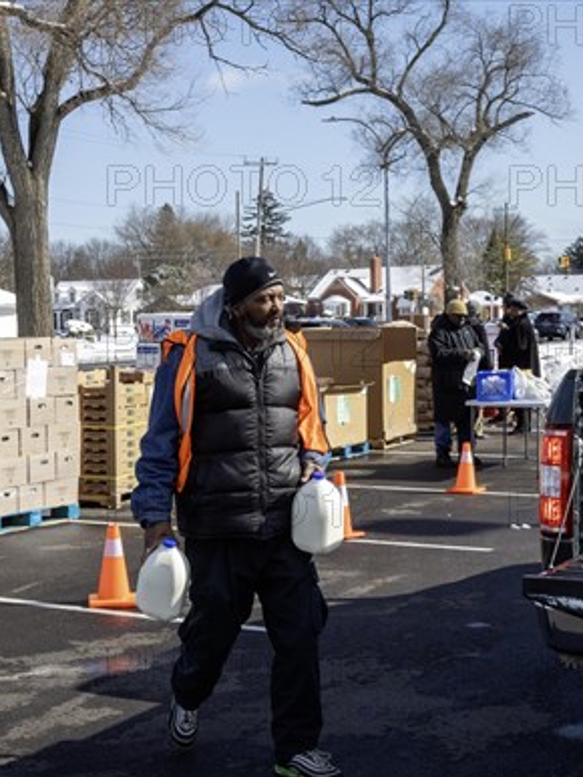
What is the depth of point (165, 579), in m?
5.020
